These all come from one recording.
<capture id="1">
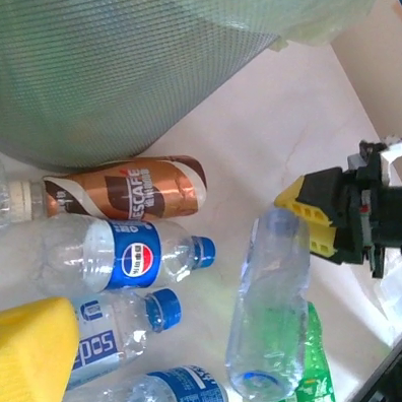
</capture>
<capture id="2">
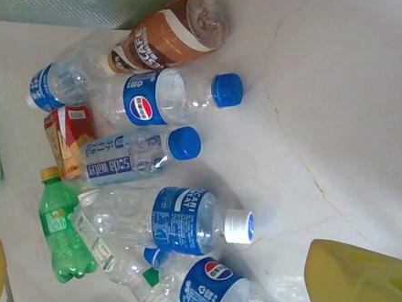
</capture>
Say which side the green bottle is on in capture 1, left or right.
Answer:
right
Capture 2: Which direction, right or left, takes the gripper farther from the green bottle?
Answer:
right
